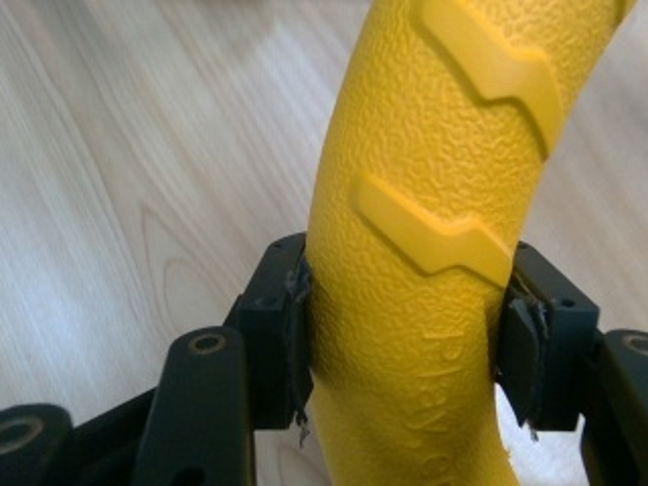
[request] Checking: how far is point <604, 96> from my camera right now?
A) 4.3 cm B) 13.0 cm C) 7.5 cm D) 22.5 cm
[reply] D
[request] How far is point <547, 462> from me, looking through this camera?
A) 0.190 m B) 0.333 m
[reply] A
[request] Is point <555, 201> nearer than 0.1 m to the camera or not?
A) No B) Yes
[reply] A
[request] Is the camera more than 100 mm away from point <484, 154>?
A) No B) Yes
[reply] A
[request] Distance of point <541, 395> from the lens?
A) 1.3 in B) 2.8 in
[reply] B
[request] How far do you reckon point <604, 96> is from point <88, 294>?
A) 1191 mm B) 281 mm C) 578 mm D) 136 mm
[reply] B
